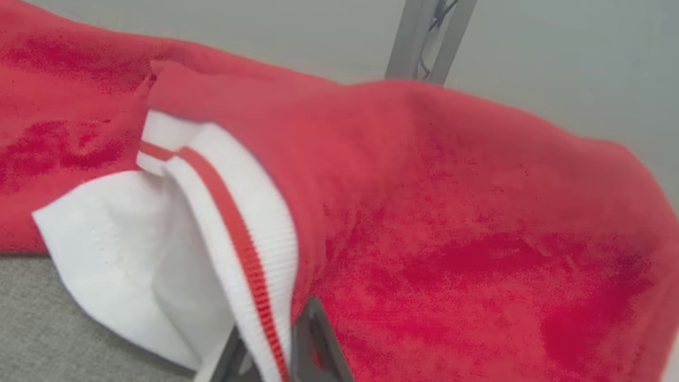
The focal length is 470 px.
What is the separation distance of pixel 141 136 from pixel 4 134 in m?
0.047

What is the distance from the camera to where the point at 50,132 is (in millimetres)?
152

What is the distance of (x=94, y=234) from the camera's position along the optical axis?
12.2 centimetres

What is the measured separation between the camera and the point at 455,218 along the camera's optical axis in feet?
0.456

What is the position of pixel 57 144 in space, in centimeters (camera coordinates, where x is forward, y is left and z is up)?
(15.1, 9.5, 1.6)

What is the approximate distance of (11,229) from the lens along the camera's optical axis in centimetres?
12.8

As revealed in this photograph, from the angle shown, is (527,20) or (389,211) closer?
(389,211)

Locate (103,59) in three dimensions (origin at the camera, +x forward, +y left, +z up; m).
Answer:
(0.182, 0.094, 0.053)

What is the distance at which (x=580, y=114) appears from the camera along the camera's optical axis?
59.8 cm

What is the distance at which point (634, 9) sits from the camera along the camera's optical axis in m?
0.526

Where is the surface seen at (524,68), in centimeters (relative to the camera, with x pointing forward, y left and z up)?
(58.2, -20.7, 13.7)

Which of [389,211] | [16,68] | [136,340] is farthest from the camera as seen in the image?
[16,68]

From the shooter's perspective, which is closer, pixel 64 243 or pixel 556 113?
pixel 64 243

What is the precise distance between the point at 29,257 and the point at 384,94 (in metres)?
0.115

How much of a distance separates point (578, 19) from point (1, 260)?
1.887 feet

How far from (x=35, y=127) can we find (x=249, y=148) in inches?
3.75

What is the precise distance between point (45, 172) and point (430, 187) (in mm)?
121

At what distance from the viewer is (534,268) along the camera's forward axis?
138mm

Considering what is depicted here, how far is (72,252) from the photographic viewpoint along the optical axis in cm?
11.9

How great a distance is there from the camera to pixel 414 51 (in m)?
0.593

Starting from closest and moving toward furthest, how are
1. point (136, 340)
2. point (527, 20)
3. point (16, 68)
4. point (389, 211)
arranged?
point (136, 340) → point (389, 211) → point (16, 68) → point (527, 20)

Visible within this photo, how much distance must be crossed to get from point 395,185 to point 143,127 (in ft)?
0.283

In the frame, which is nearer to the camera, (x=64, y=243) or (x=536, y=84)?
(x=64, y=243)
